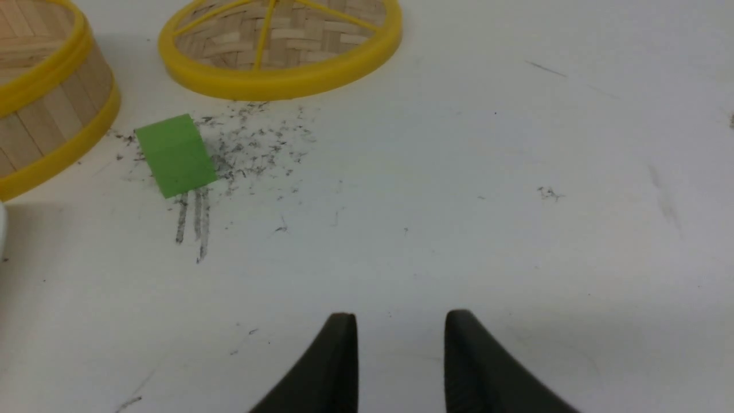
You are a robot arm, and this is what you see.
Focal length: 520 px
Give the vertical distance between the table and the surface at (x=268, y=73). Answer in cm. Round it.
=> 2
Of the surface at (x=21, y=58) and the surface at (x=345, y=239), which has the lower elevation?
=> surface at (x=345, y=239)
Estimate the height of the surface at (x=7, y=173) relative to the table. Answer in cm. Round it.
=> 2
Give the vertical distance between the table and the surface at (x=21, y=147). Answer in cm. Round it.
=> 3
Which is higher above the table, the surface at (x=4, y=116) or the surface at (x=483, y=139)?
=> surface at (x=4, y=116)
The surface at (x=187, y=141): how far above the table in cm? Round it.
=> 3
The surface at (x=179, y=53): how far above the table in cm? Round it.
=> 2
